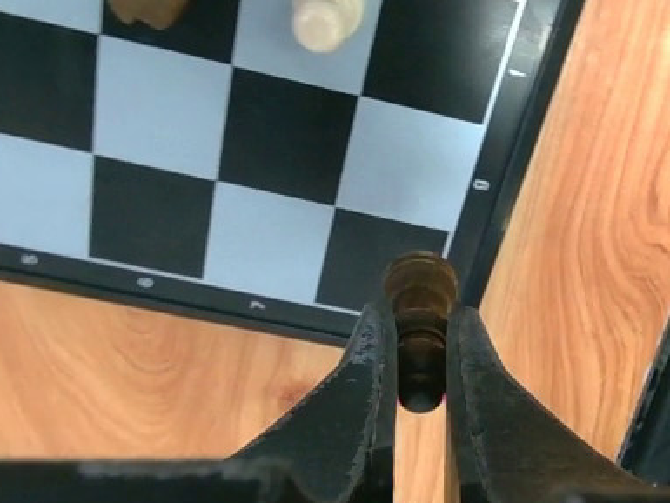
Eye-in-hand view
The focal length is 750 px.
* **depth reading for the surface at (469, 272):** 21.0 centimeters.
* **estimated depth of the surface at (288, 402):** 26.0 centimeters.
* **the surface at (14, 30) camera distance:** 18.7 centimeters.
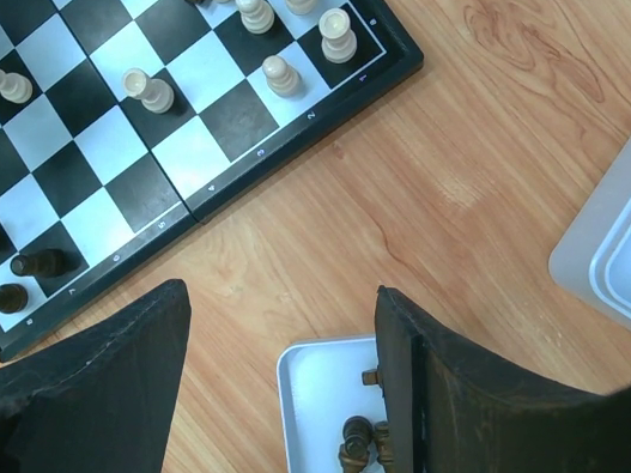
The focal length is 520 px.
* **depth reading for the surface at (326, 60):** 25.8 centimeters.
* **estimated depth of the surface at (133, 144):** 27.1 centimeters.
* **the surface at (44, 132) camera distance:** 27.7 centimeters.
